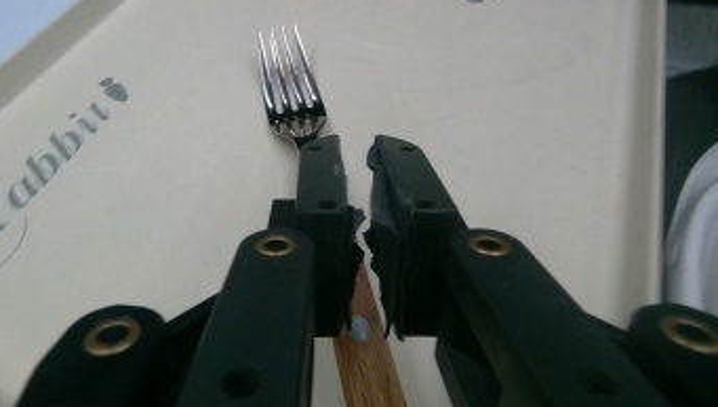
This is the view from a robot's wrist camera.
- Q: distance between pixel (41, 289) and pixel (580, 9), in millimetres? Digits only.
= 270
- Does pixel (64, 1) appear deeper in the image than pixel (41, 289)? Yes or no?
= yes
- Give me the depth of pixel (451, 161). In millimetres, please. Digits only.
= 180
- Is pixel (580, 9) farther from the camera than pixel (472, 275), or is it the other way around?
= pixel (580, 9)
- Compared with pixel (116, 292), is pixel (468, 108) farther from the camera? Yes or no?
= yes
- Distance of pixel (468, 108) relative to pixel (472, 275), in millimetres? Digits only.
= 139
